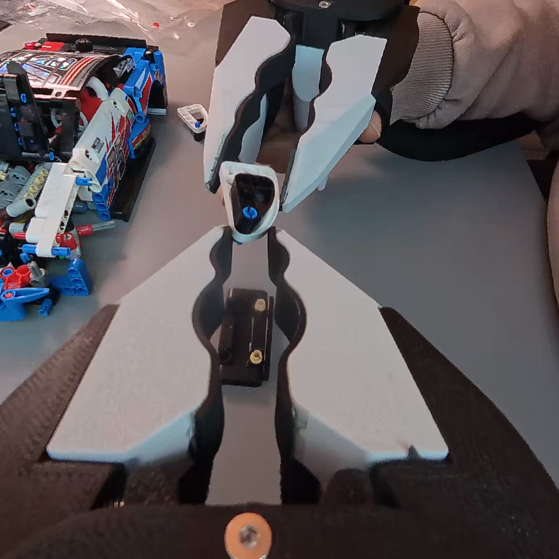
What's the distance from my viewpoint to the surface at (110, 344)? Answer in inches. 3.2 inches
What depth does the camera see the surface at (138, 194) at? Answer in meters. 0.283 meters
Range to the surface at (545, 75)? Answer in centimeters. 31.9 centimeters
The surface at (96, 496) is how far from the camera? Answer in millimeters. 57 millimeters
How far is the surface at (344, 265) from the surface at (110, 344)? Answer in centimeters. 19.2 centimeters
